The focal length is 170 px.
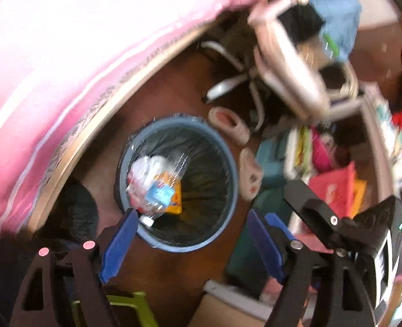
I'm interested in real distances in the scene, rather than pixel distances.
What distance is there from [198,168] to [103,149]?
0.323 m

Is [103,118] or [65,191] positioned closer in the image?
[103,118]

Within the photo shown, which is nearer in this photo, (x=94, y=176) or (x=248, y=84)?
(x=94, y=176)

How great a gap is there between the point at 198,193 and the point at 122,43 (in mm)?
411

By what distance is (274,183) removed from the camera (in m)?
0.813

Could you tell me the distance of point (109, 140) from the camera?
0.521 m

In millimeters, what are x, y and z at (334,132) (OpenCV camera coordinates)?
(703, -165, 693)

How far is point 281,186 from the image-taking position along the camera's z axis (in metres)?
0.785

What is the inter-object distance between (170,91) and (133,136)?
47.7 centimetres

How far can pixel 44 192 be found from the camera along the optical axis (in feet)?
0.651

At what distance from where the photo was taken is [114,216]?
49.8 cm

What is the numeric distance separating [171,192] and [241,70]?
773 millimetres

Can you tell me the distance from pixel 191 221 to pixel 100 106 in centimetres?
34.8

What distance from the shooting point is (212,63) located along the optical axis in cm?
88.3

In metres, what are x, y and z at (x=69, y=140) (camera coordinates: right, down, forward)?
(-0.212, -0.039, 0.220)

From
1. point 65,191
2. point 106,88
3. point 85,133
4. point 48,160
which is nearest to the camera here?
point 48,160

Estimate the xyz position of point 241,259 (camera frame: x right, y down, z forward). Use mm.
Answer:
(192, 439, 699)

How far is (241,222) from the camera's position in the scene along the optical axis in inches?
32.22

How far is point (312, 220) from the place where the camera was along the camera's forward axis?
0.093 m

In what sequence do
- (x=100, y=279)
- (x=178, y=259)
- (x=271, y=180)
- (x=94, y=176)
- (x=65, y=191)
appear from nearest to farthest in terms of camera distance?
(x=100, y=279) → (x=65, y=191) → (x=94, y=176) → (x=178, y=259) → (x=271, y=180)

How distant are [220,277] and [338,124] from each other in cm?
98.2

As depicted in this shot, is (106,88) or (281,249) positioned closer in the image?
(281,249)

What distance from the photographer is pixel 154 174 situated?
47.6 centimetres
